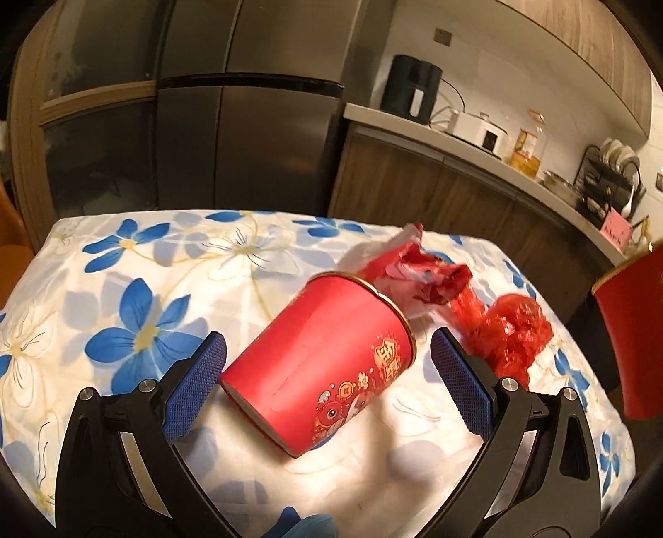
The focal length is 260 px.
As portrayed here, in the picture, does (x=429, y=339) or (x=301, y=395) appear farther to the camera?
(x=429, y=339)

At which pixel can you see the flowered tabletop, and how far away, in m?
[124,298], 0.145 m

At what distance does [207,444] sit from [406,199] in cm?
81.6

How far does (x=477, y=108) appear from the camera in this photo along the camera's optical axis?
0.931 m

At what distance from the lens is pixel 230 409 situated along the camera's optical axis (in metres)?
0.113

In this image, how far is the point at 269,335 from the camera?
110mm

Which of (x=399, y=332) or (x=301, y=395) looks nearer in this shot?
(x=301, y=395)

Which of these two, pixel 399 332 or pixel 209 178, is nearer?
pixel 399 332

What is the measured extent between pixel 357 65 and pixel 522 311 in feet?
2.582

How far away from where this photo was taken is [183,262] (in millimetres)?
195

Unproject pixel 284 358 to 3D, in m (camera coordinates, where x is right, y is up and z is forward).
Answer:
(-0.018, -0.038, 0.096)

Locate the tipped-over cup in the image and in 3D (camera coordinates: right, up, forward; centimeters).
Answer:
[319, 364], at (-0.4, -4.1, 9.6)

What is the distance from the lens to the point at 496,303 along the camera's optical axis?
0.605ft

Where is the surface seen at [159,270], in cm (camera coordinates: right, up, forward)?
(-14.3, -0.6, 17.9)

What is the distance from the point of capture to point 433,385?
153 millimetres

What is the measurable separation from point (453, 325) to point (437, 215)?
0.661m

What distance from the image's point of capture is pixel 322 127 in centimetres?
60.4

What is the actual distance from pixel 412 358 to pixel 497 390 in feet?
0.211

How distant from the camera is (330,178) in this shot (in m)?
0.809
